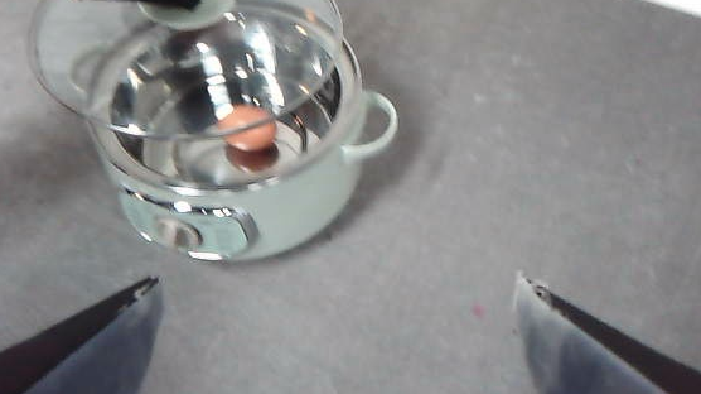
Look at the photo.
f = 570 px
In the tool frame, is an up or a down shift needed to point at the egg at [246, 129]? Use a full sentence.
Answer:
For pointing at the egg at [246, 129], the required vertical shift in the gripper's own frame is down.
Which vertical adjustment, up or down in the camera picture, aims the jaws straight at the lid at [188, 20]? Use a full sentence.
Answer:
In the camera picture, the vertical way to aim at the lid at [188, 20] is up.
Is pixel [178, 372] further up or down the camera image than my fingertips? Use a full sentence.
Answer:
In the camera image, pixel [178, 372] appears further down.
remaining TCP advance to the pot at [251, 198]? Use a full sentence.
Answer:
The forward offset of the pot at [251, 198] from the gripper's fingertips along the approach axis is 29.3 cm.
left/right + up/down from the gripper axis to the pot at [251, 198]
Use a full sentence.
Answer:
In the gripper frame, pointing the fingers straight at the pot at [251, 198] calls for a shift of 7.6 cm left and 10.0 cm down.
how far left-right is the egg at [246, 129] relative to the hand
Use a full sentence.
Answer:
Relative to the jaws, the side-to-side position of the egg at [246, 129] is 8.8 cm left.
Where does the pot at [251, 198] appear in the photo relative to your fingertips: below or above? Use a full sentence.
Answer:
In the photo, the pot at [251, 198] is above the fingertips.
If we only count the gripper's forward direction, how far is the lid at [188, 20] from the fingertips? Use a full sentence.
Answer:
Along the tool axis, the lid at [188, 20] sits beyond the tool tip by 41.1 cm.
